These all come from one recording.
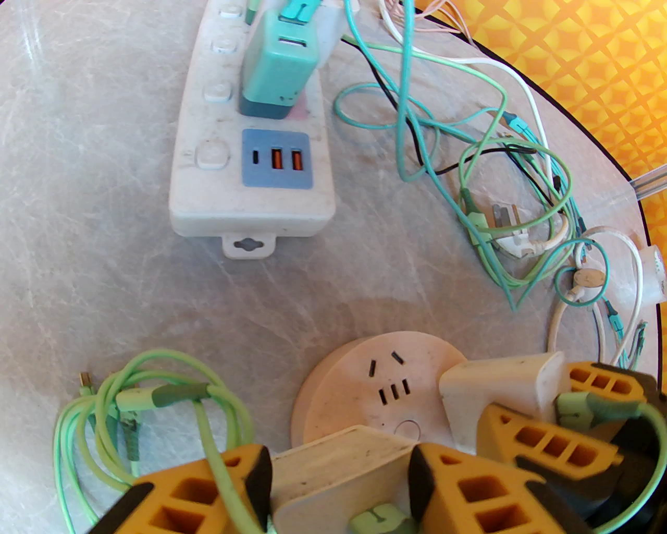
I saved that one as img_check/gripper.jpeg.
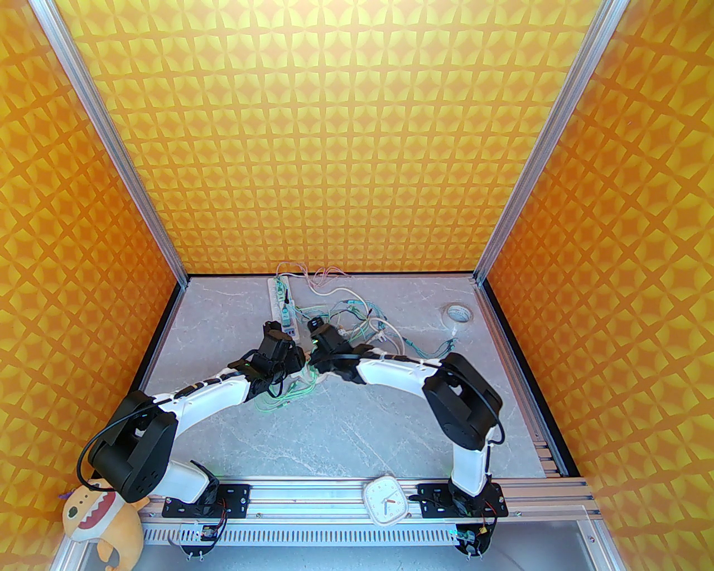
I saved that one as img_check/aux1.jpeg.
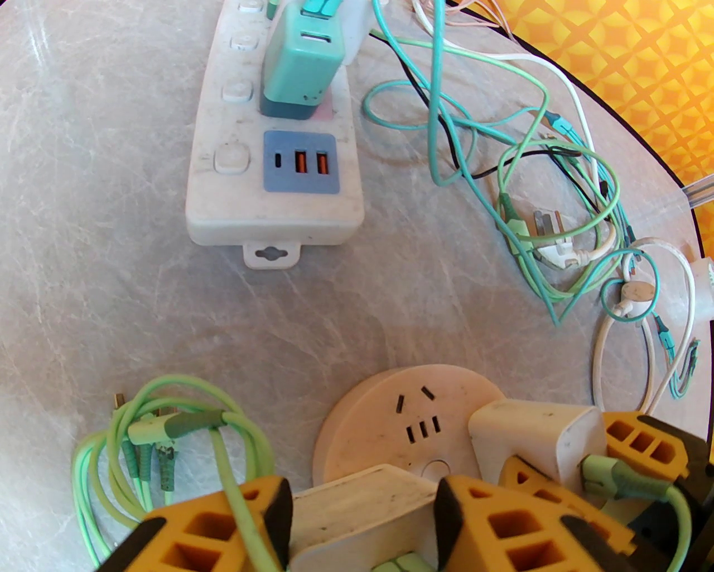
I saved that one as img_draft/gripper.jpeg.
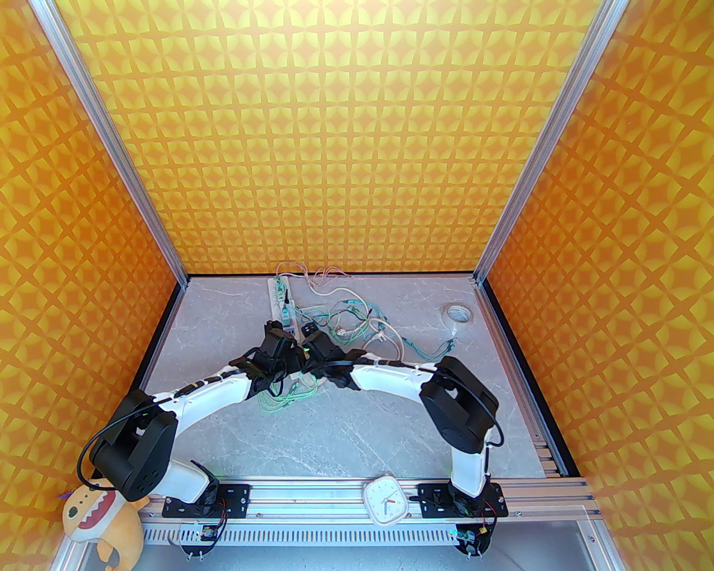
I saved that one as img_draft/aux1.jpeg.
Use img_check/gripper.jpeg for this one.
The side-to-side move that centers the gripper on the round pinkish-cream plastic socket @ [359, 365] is 0.02 meters right.
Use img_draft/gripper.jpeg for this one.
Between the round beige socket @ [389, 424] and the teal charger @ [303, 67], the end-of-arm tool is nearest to the round beige socket.
